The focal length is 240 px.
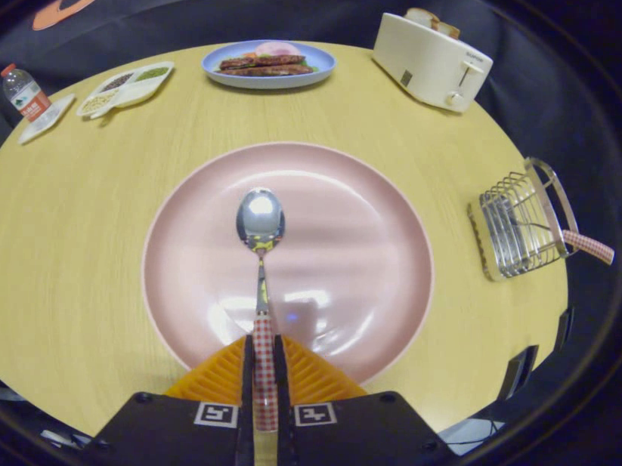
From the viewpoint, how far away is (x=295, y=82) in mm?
248

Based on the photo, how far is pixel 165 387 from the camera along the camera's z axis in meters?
0.113

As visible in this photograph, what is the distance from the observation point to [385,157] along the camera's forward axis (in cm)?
23.8

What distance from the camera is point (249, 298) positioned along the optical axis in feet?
0.500

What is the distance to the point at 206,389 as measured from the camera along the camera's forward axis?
0.242ft

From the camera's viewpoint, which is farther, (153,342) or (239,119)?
(239,119)

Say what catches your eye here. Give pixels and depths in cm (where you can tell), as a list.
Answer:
- plate [371,260]: 17.8 cm
- wire cutlery holder [518,223]

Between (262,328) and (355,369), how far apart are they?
72 mm

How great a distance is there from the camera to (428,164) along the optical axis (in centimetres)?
24.6

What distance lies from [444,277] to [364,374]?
11.2 centimetres

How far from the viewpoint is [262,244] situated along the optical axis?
169 mm

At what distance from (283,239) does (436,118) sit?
339 millimetres

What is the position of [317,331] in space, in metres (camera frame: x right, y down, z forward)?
(0.007, 0.075, 0.149)

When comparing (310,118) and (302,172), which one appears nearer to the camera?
(302,172)

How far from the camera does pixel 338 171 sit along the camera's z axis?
197 mm

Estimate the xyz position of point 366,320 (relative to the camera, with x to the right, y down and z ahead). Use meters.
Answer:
(0.041, 0.069, 0.157)

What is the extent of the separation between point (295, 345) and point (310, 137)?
218 mm

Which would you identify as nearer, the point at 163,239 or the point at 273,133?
the point at 163,239
